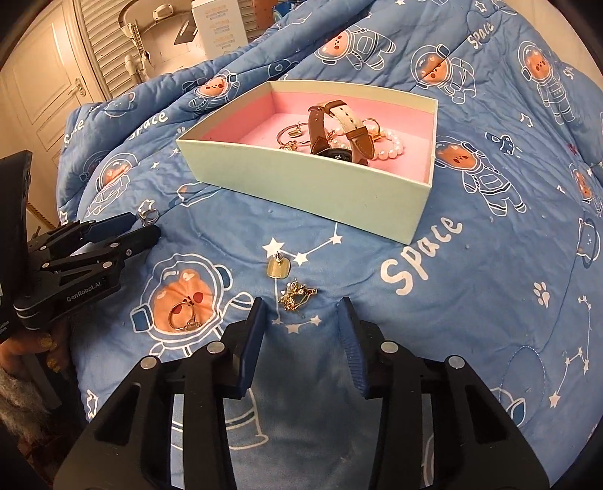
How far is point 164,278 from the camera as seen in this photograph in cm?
14.0

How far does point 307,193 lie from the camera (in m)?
0.144

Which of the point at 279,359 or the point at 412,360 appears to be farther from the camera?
the point at 279,359

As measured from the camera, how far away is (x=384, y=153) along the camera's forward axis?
7.21 inches

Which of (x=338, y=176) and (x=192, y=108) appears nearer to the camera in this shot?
(x=338, y=176)

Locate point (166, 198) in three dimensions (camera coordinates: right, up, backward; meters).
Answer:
(-0.130, 0.043, -0.194)

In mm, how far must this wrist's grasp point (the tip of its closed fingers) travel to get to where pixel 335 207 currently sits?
63

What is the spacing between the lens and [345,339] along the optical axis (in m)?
0.098

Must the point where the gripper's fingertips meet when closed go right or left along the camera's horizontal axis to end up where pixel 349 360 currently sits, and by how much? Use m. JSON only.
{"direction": "right", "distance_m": 0.019}

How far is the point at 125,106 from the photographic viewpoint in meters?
0.230

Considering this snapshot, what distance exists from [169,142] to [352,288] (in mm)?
295

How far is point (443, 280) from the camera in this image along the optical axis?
0.116m

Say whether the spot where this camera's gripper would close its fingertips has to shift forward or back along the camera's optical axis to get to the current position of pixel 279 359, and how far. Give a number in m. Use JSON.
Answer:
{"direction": "back", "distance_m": 0.024}

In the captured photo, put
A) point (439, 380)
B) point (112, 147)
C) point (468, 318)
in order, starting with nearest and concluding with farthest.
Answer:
point (439, 380) → point (468, 318) → point (112, 147)

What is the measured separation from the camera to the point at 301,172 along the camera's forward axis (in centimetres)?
13.2

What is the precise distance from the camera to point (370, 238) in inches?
5.56

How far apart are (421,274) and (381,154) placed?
11.5cm

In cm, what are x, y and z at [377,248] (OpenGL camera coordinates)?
(4.7, -0.3, -13.6)

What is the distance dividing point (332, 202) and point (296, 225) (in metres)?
0.030

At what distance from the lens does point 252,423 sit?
0.275 ft

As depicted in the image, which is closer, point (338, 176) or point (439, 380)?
point (439, 380)

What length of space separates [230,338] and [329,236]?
0.089 m

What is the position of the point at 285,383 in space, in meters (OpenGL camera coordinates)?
(-0.008, -0.068, -0.098)

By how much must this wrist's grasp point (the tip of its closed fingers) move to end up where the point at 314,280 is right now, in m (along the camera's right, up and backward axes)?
(0.007, 0.015, -0.001)

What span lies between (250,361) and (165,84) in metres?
0.393

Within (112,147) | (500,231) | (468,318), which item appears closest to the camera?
(468,318)

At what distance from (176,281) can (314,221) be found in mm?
102
